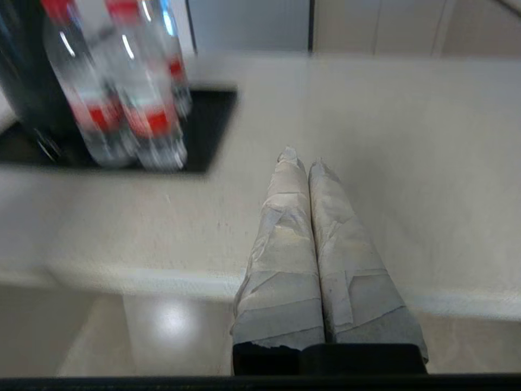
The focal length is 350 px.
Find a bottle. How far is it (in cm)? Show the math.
Location: (88, 90)
Endpoints: (63, 91), (102, 74)
Span in pixels = sqrt((102 - 63)^2 + (91 - 74)^2) = 43 px
Actual span ≈ 5.0 cm
Depth = focal length * actual span / span in pixels = 350 * 5.0 / 43 = 40.7 cm
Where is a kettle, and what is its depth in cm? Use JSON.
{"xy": [4, 22], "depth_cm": 41.3}
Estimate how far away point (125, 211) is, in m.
0.41
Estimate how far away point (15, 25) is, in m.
0.42
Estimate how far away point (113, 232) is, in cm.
39.3
